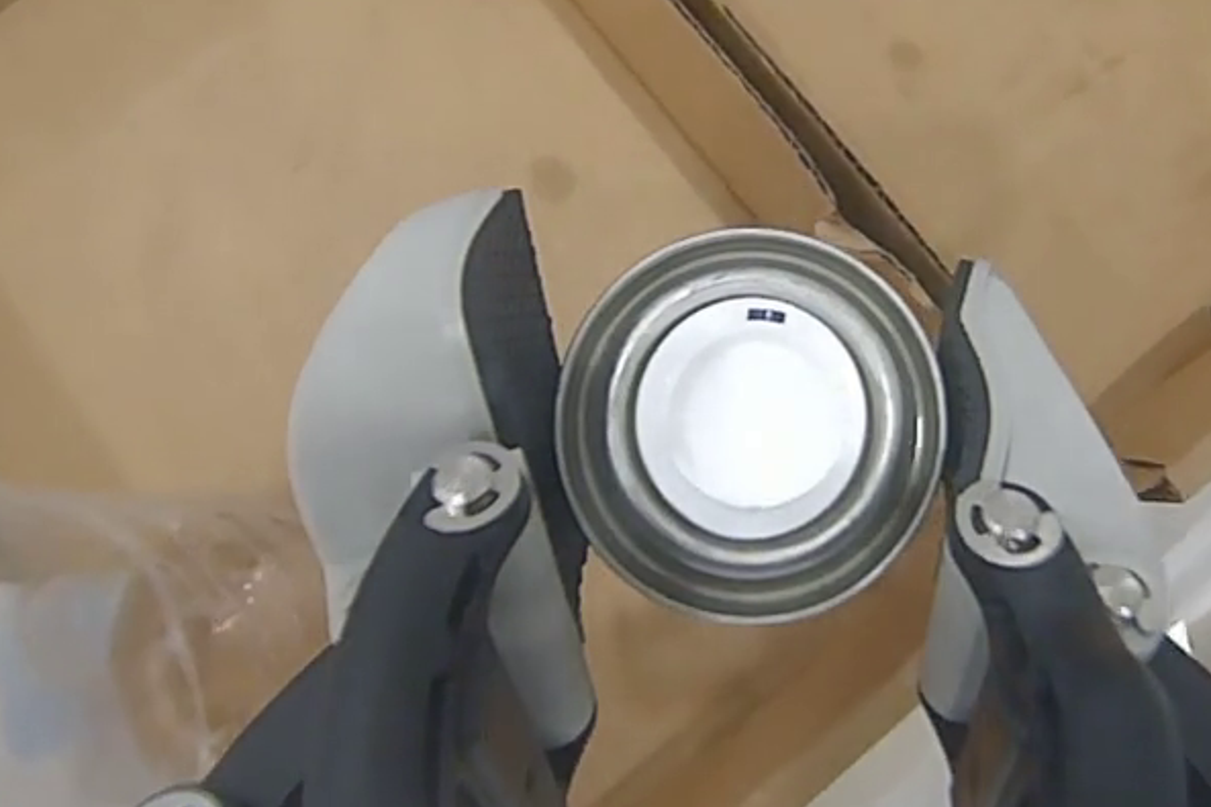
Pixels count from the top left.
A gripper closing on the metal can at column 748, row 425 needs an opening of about 44 millimeters.
